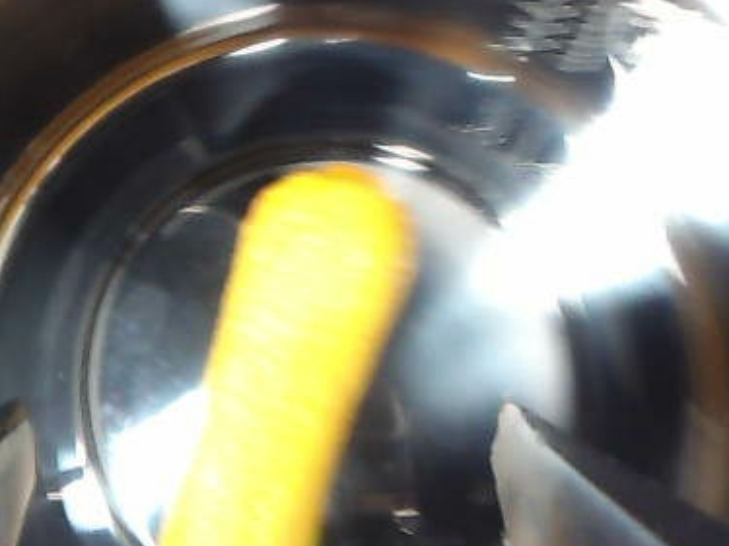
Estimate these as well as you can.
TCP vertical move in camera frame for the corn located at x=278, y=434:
Down.
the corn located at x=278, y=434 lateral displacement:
Right 0.3 centimeters.
